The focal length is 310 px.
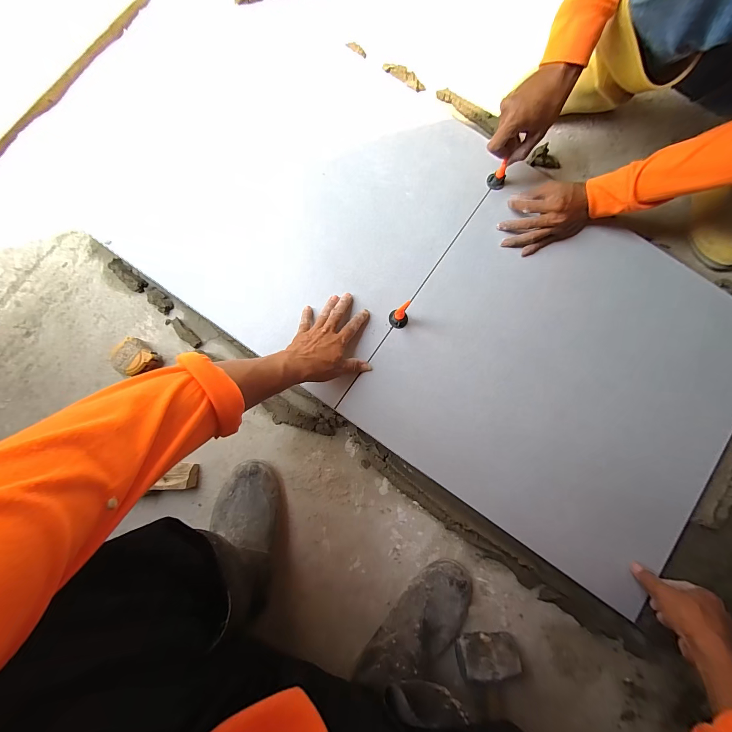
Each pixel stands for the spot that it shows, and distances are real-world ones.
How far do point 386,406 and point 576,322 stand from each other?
38.1 centimetres

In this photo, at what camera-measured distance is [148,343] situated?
22.56 inches

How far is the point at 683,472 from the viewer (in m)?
0.543

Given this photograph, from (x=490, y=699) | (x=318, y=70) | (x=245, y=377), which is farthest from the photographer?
(x=318, y=70)

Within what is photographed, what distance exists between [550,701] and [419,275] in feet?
2.485

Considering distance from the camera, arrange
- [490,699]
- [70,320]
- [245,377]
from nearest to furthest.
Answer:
[245,377] < [490,699] < [70,320]

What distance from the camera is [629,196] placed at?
0.515 meters

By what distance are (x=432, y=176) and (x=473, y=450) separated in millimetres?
521

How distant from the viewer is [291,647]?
503 millimetres

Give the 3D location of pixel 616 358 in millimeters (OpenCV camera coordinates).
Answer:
(458, -14, 569)

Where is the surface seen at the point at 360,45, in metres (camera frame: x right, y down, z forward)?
(-0.012, -0.693, 0.672)

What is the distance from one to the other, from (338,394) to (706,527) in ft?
2.209

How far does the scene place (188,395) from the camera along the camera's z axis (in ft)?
0.916

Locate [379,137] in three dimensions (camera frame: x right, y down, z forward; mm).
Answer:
(26, -448, 610)

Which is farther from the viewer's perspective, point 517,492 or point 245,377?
point 517,492

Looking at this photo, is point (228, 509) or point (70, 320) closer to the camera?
point (228, 509)

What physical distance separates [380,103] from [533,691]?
110.4 cm

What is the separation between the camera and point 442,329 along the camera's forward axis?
558mm

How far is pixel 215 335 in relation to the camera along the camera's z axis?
577 millimetres

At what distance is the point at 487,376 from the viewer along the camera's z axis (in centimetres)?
54.7

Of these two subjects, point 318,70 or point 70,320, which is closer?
point 70,320

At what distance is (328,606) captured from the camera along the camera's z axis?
0.523 m

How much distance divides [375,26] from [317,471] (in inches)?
37.06
